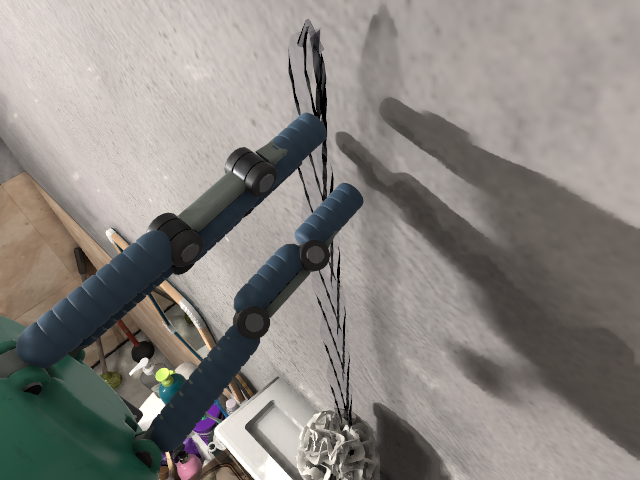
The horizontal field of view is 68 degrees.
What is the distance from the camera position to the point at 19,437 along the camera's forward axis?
0.145 metres

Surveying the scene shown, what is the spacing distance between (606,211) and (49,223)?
2298 millimetres

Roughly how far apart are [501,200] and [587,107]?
0.188ft

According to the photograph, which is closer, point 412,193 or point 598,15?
point 598,15

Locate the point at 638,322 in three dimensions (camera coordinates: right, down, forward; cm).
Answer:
(12.9, 3.3, 19.2)

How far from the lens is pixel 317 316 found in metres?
0.463

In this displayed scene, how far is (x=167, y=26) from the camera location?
0.327 meters

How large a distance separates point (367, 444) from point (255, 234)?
225 millimetres

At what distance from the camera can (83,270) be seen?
2.246m

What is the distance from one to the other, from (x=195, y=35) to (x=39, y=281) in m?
2.238

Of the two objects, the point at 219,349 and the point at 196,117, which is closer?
the point at 219,349

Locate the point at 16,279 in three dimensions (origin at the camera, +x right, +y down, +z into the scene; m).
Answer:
(-1.332, 0.173, 2.087)

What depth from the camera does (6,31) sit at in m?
0.682

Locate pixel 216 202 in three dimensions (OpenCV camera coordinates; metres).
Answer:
(-0.041, -0.015, 0.188)

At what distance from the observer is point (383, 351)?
398 mm

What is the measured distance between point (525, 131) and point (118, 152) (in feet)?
1.910

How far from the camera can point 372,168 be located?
25.8 cm

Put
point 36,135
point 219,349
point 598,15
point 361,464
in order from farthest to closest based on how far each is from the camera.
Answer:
1. point 36,135
2. point 361,464
3. point 219,349
4. point 598,15

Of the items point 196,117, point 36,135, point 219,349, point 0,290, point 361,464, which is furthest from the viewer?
point 0,290

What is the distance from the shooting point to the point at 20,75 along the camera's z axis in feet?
2.633

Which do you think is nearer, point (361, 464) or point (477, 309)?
point (477, 309)

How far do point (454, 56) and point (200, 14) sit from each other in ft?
0.583

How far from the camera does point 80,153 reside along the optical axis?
83.7cm
